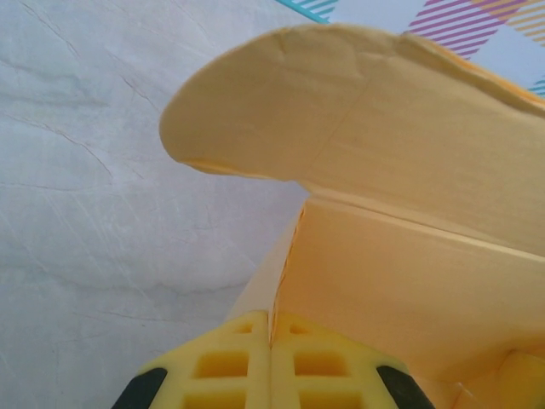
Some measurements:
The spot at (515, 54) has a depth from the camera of 38.9 cm.
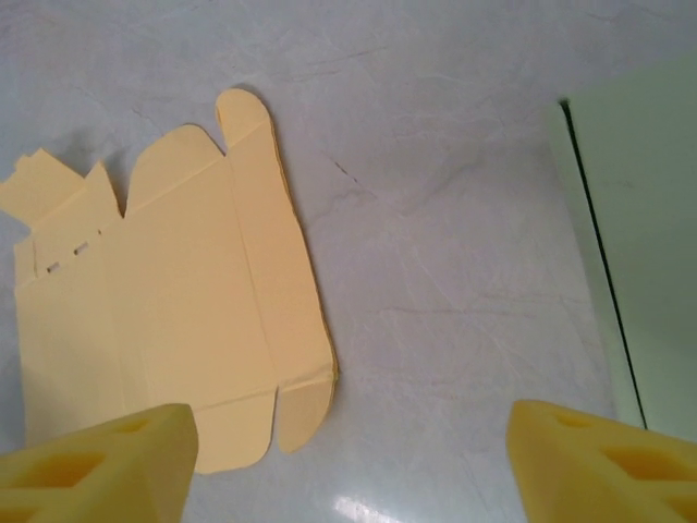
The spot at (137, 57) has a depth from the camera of 31.4 cm.
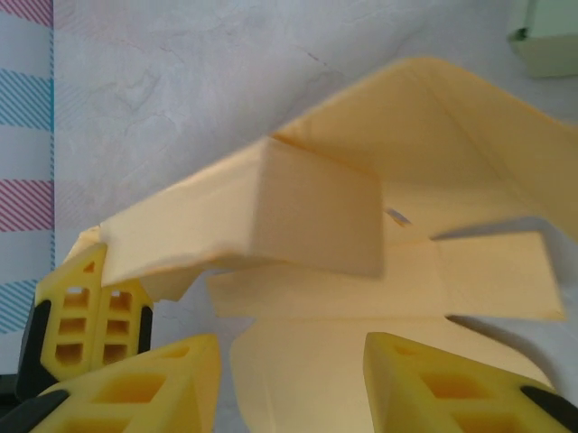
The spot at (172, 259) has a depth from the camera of 11.7 cm.
